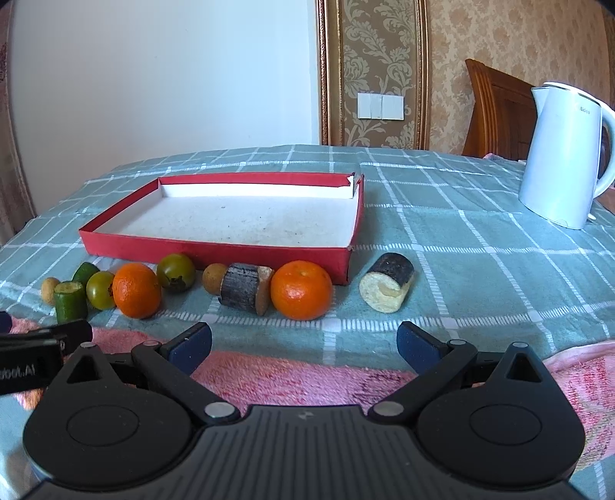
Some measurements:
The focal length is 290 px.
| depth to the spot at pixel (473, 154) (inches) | 38.4 |
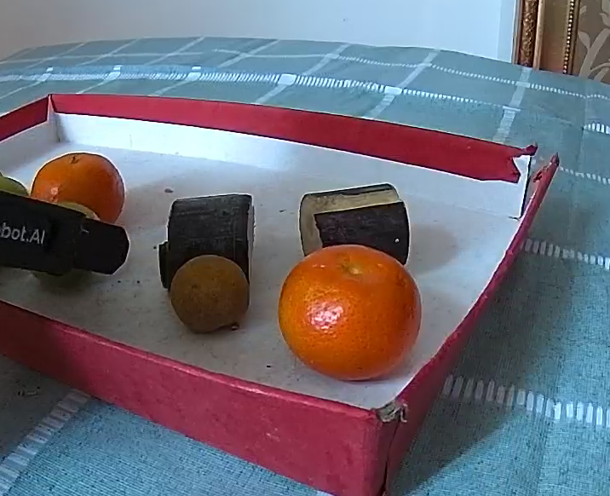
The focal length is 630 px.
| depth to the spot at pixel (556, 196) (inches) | 12.8 |
